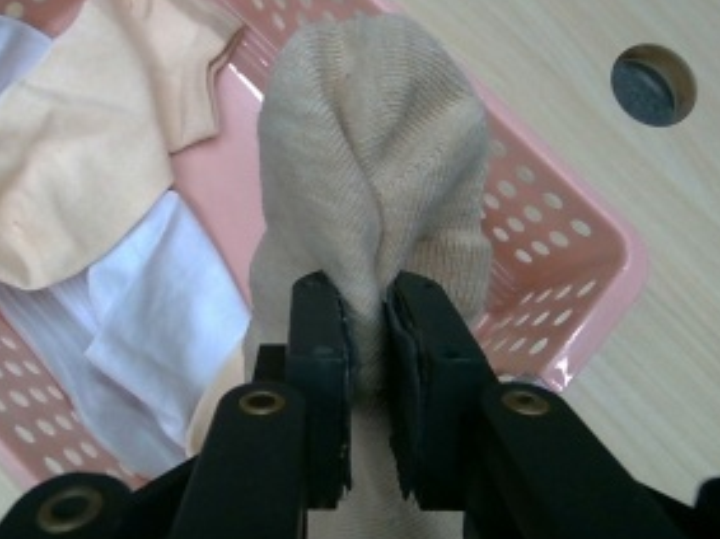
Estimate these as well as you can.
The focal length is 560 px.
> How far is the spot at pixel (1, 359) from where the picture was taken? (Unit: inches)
about 8.1 inches
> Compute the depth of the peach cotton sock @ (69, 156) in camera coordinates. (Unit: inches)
about 9.5 inches
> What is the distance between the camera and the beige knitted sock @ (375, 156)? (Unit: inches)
about 4.2 inches
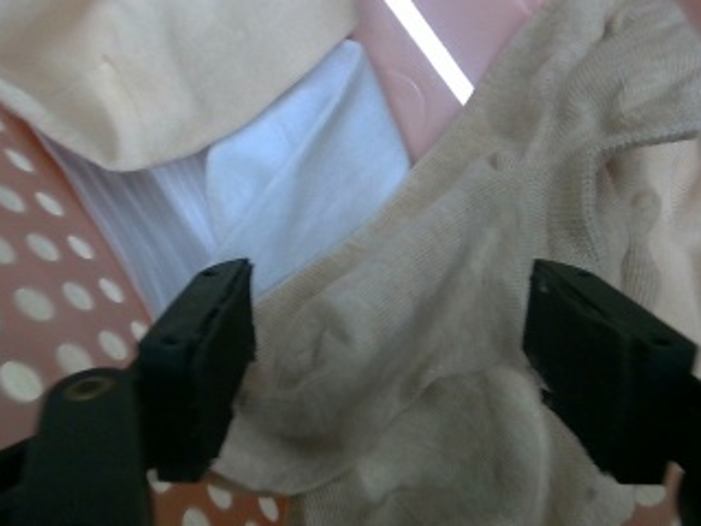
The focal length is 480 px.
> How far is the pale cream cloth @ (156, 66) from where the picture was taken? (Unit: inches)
about 5.1 inches
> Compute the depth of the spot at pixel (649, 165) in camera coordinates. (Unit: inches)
about 5.7 inches
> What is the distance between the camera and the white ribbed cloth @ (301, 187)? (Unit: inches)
about 5.0 inches
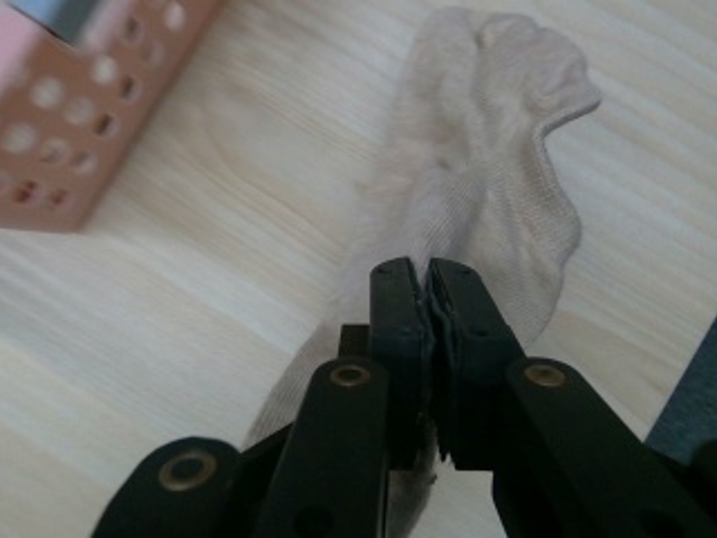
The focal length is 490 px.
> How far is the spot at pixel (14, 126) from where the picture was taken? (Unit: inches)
about 5.2 inches
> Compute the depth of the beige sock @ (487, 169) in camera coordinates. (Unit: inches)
about 6.0 inches
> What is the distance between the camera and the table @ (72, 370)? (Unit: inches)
about 7.5 inches
